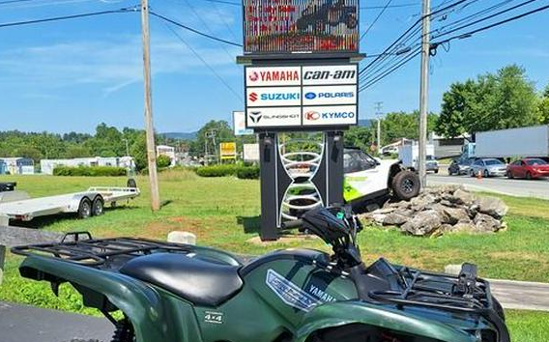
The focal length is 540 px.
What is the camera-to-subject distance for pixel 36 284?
6.41 m

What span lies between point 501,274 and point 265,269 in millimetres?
6670

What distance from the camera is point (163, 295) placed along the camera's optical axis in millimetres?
2809

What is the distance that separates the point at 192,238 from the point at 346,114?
826 centimetres

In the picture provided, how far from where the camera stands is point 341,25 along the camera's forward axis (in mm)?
12416

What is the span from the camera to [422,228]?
484 inches

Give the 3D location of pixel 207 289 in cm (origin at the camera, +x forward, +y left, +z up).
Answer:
(274, 34, -60)

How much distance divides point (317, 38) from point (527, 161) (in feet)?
96.9

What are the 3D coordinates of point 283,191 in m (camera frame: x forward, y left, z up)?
(12.51, -0.21, -0.48)

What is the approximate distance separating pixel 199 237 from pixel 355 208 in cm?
521

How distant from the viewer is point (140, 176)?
57.7 m

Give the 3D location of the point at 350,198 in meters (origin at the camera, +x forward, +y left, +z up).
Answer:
(15.28, -2.13, -0.78)

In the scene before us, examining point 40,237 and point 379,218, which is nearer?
point 40,237

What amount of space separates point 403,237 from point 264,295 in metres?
10.0

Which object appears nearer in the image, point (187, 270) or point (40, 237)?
point (187, 270)

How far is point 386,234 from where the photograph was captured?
12.5 meters

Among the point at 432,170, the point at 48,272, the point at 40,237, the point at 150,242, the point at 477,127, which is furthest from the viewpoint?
the point at 477,127

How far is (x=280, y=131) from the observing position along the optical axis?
40.7 feet

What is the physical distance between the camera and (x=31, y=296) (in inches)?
235

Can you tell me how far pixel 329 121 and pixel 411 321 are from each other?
10606 millimetres

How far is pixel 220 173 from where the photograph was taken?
178ft

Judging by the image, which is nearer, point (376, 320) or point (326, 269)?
point (376, 320)

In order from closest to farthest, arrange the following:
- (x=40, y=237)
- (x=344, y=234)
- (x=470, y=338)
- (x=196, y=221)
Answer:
(x=470, y=338), (x=344, y=234), (x=40, y=237), (x=196, y=221)
